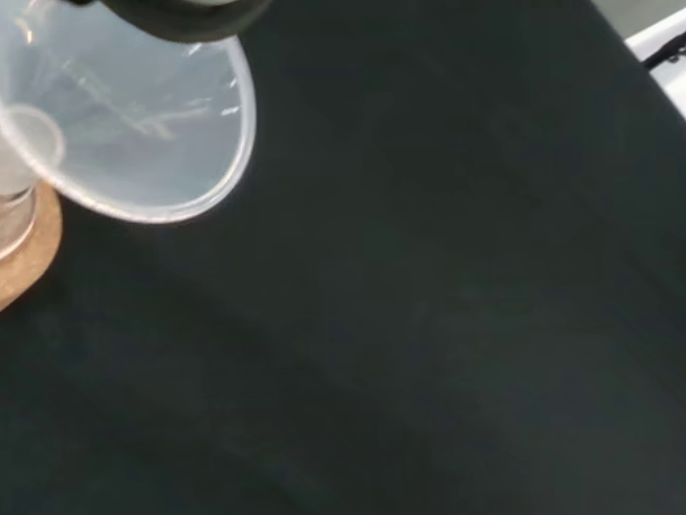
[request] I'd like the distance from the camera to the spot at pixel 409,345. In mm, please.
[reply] Approximately 503 millimetres.
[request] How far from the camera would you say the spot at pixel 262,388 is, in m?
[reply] Approximately 0.414 metres.
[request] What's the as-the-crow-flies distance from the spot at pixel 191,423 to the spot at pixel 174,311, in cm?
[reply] Approximately 5.5 centimetres.
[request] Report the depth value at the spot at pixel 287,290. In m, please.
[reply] Approximately 0.449 metres.
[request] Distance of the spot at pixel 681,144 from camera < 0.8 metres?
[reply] No.
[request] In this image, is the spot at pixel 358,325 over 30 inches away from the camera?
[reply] No.
